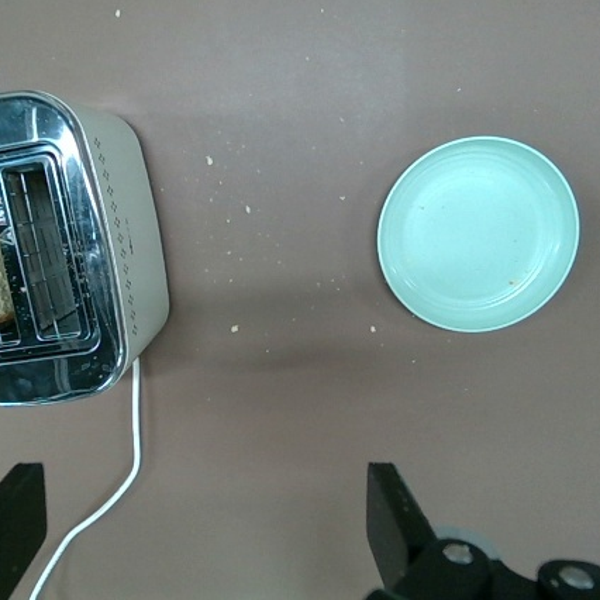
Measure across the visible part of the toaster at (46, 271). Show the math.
Physical size ~ 24.3 cm
Edges: (6, 94), (76, 398)
Size in the image = sqrt((76 - 6)**2 + (398 - 94)**2) = 312 px
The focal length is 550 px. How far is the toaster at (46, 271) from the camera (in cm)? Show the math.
Depth = focal length * physical size / size in the image = 550 * 24.3 / 312 = 42.8 cm
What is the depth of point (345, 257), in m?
0.58
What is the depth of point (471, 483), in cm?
61.8
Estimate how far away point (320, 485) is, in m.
0.63
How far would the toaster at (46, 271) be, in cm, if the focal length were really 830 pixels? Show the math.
Depth = focal length * physical size / size in the image = 830 * 24.3 / 312 = 64.6 cm
